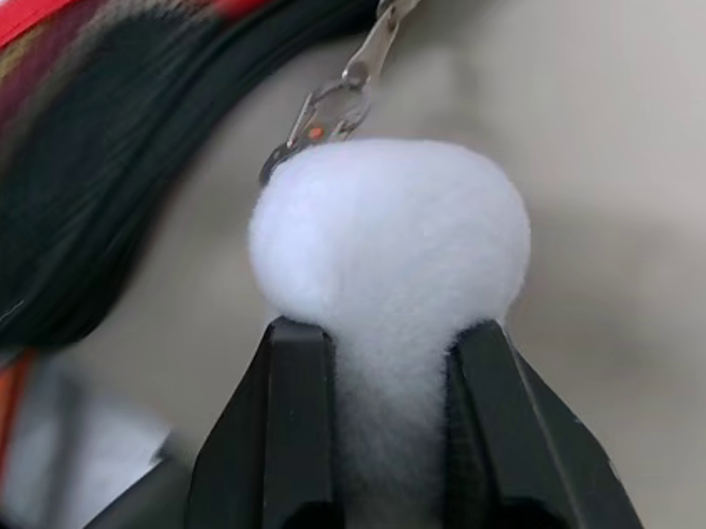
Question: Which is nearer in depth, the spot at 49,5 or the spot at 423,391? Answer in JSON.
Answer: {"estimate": "spot at 423,391"}

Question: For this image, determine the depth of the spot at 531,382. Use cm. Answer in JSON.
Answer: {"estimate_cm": 7.4}

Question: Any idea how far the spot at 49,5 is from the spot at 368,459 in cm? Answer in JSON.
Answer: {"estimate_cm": 13.5}

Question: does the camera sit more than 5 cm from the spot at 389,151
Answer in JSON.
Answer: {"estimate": true}

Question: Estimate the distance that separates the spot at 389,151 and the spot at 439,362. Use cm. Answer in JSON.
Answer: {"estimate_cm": 3.0}

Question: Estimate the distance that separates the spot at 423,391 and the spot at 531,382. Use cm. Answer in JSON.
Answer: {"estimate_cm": 1.2}

